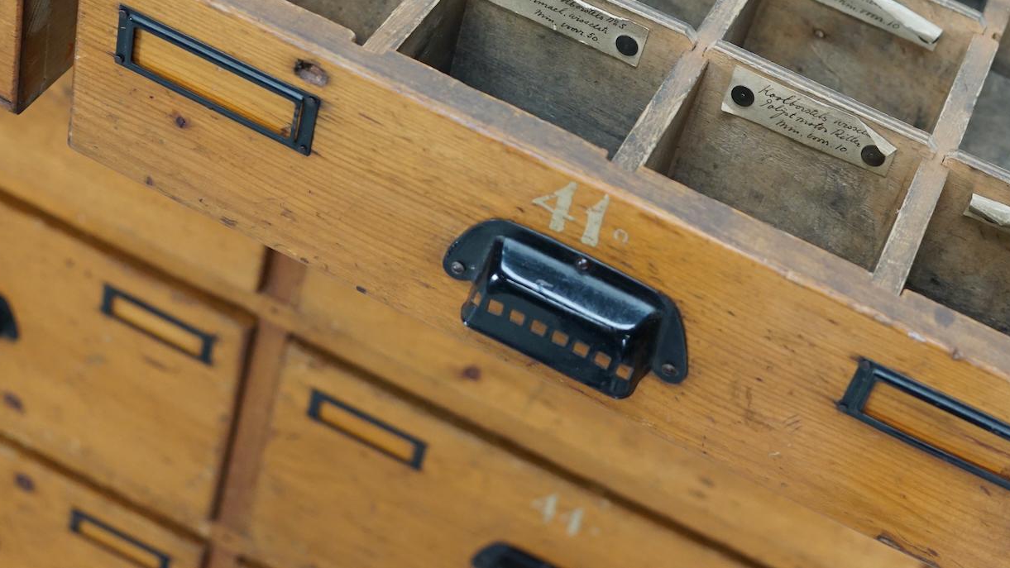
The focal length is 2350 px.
How far does the camera sit from the small white label tag @ <807, 121>? Tell me briefly. -> Roughly 82.3 cm from the viewpoint.
How far does the camera sit from the black cup drawer pull @ <567, 309>? Tell me briefly. -> Roughly 76.8 cm from the viewpoint.
How far does the camera sit from the label frame on drawer @ <964, 415>? Tell me briefly. -> Roughly 74.3 cm from the viewpoint.
